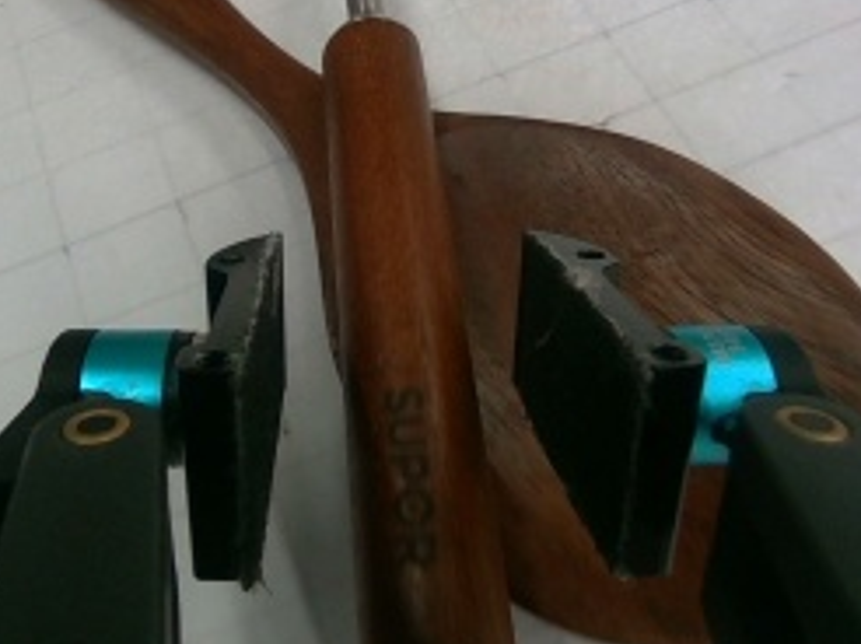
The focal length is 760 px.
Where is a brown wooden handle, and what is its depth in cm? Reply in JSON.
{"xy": [432, 593], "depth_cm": 7.1}
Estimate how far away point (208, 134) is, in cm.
16.2
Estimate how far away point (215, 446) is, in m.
0.073
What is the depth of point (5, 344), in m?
0.147
